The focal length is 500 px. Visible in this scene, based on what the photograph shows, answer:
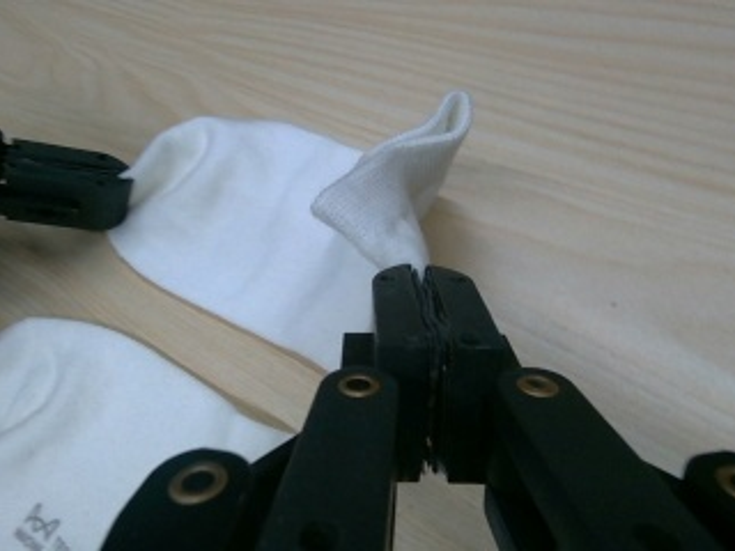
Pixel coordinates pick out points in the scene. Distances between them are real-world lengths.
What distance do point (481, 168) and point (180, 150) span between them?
120mm

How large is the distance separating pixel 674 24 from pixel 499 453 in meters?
0.196

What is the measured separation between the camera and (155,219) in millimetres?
200

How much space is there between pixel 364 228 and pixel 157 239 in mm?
117

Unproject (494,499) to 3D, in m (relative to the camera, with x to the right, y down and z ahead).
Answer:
(0.018, 0.032, 0.071)

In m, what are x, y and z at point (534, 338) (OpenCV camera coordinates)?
(0.049, 0.019, 0.147)

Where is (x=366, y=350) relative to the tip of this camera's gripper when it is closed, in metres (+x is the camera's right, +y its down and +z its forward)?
(-0.010, 0.006, -0.026)

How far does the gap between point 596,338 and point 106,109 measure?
0.779 ft

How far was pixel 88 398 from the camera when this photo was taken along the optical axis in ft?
0.551

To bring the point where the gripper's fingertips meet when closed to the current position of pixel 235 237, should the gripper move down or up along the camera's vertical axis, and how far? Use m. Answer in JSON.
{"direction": "up", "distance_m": 0.021}

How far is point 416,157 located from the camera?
121 millimetres

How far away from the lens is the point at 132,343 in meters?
0.175

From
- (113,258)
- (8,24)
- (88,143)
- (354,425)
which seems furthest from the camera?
(8,24)

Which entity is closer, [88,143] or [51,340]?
[51,340]

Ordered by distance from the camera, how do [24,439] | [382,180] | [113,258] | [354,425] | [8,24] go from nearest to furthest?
1. [354,425]
2. [382,180]
3. [24,439]
4. [113,258]
5. [8,24]

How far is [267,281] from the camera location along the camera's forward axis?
17.7 centimetres

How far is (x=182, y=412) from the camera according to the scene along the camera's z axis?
15.8 centimetres

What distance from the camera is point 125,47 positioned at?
0.860ft

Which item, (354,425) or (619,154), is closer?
(354,425)

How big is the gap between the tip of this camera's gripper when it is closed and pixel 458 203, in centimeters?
7.3

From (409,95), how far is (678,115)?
9.7 cm

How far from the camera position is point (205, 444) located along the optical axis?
0.152m

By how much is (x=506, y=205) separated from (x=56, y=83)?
0.793ft

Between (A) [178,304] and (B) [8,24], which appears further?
(B) [8,24]

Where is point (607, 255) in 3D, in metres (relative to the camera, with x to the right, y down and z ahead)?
(0.074, -0.006, 0.153)

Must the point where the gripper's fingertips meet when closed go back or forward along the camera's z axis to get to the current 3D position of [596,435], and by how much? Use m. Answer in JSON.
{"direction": "back", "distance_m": 0.053}

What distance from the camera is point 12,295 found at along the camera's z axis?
7.92 inches
